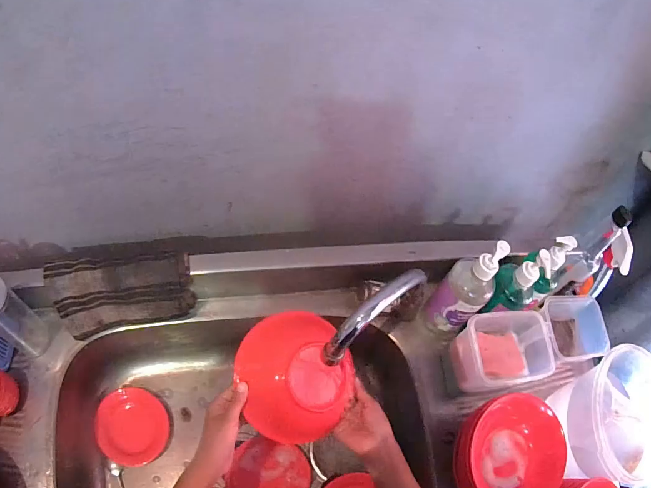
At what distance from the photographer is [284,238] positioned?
0.672 meters

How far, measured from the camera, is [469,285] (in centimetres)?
53.0

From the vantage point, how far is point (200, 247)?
2.032ft

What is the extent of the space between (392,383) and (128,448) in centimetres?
49.4

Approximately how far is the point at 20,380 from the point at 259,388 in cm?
39.9

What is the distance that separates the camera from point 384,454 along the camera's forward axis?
1.365ft

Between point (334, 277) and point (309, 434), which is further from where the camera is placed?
point (334, 277)

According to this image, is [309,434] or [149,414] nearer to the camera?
[309,434]

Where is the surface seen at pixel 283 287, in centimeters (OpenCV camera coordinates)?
(-6.2, 6.4, 56.4)

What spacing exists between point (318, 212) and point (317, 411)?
318 mm

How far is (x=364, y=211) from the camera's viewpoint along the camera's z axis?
25.35 inches

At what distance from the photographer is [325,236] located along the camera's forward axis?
68.5 cm

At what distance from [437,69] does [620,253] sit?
0.423 meters

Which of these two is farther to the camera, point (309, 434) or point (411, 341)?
point (411, 341)

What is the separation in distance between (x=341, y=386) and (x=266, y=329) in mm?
115

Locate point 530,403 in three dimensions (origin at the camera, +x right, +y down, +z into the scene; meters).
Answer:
(0.285, 0.205, 0.436)

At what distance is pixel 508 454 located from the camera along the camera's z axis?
447 millimetres

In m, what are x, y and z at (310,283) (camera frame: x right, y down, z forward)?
(-0.022, 0.057, 0.557)

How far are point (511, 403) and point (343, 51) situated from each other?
0.475m

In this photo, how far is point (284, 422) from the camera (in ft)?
1.396

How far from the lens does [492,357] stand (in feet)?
1.713
